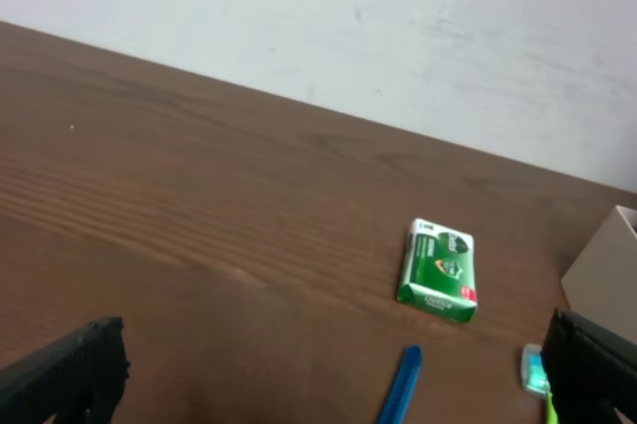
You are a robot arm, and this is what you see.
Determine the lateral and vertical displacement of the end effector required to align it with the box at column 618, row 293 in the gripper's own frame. Right: 219 millimetres, down: 146 millimetres
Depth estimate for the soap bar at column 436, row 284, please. Approx. 331 millimetres
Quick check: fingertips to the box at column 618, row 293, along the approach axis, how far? Approx. 185 millimetres
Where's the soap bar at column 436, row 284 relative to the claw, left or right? Right
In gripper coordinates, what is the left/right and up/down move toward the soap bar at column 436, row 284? Right: 83 millimetres, down: 143 millimetres
